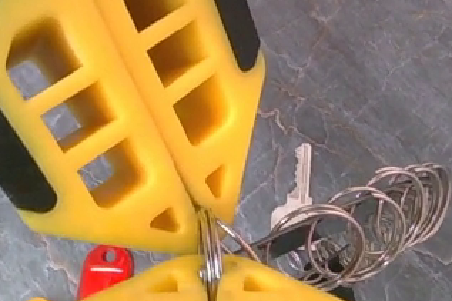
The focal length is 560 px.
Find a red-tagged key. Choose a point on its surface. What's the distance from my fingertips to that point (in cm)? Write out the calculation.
Where the fingertips would meet: pixel (218, 285), depth ≈ 9.3 cm
Red-tagged key: pixel (107, 266), depth ≈ 24.2 cm
Ahead = object depth − fingertip depth = 24.2 − 9.3 = 14.9 cm
Right of the fingertips ≈ -4.8 cm
Down from the fingertips ≈ 4.8 cm
Straight-line distance = √(ahead² + right² + down²) = √(14.9² + (-4.8)² + 4.8²) = 16.4 cm
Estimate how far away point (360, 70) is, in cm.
29.9
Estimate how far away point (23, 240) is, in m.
0.26
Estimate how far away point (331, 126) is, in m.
0.28
